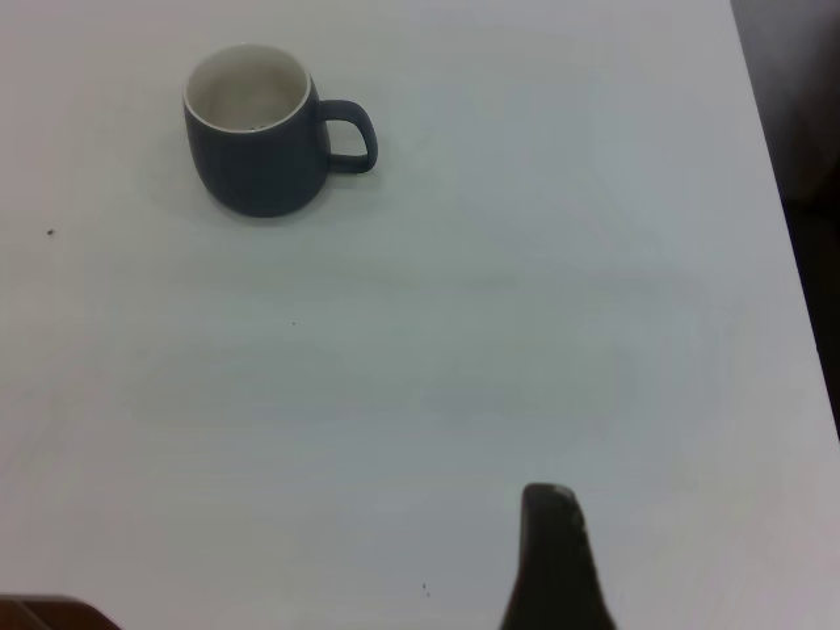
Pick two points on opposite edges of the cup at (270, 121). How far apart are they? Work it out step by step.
True size ≈ 11.1 cm
Endpoints: (230, 47), (312, 197)
Apparent size = √((312 - 230)² + (197 - 47)²) = 171 px
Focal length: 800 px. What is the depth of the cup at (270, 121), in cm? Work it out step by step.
Distance = focal length · true size / apparent size = 800 · 11.1 / 171 = 51.9 cm
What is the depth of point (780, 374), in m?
0.52
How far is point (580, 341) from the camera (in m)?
0.53
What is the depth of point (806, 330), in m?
0.54
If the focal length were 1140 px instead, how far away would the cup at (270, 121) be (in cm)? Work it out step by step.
Distance = focal length · true size / apparent size = 1140 · 11.1 / 171 = 74.0 cm
